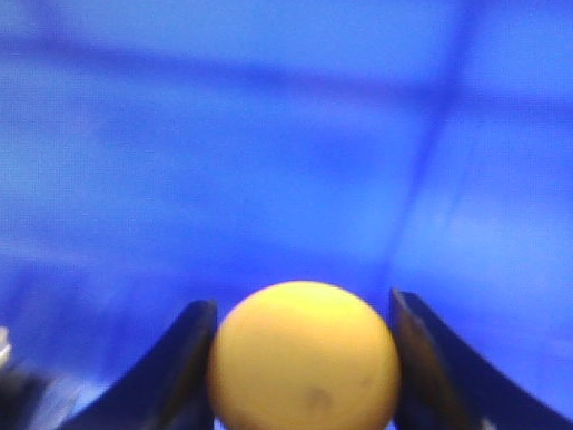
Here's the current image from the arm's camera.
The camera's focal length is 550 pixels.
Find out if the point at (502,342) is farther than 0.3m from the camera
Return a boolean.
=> False
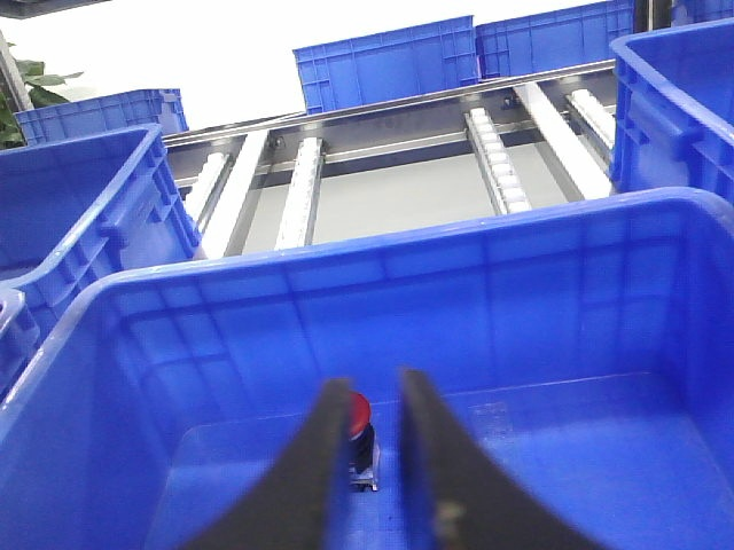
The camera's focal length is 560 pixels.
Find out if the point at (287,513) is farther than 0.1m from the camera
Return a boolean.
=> False
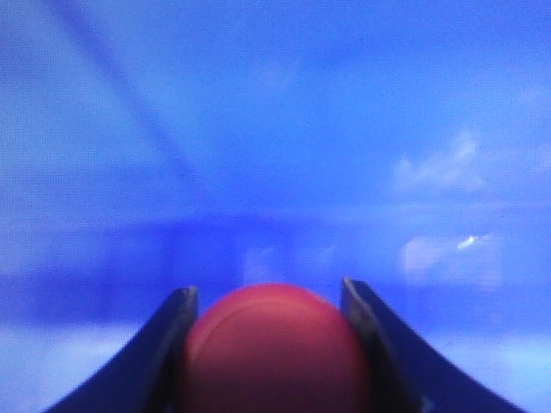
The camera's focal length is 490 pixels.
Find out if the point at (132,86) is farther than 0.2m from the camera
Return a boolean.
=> False
